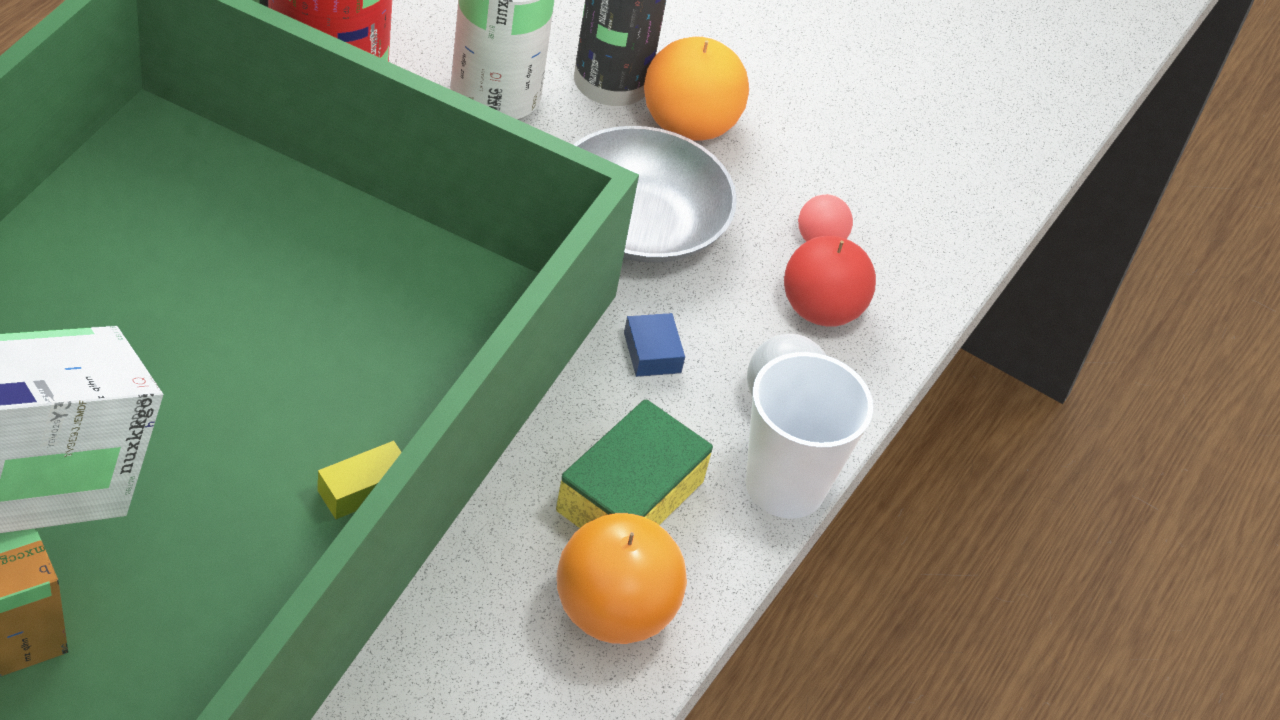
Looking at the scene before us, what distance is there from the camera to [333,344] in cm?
135.5

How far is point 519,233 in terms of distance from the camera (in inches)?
55.28

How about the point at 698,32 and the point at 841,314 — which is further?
the point at 698,32

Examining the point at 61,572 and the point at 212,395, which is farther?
the point at 212,395

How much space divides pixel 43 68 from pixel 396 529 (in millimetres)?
431

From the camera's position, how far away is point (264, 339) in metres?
1.35

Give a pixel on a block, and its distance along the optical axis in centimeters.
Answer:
[654, 344], 137.4 centimeters

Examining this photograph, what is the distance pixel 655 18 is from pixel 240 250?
352mm

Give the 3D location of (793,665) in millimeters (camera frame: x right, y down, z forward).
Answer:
(161, 320, 2119)

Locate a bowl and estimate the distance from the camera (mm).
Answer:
(668, 191), 1492 mm

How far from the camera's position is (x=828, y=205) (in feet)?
4.77

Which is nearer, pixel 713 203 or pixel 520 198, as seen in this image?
pixel 520 198

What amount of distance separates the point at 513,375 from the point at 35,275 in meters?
0.35

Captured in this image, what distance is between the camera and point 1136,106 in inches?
65.47

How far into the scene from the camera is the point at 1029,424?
2383 millimetres

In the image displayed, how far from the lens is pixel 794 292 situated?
4.603 feet

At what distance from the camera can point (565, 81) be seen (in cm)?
156.1

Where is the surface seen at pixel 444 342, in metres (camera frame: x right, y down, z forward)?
(-0.132, -0.012, 1.369)

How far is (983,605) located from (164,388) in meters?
1.15
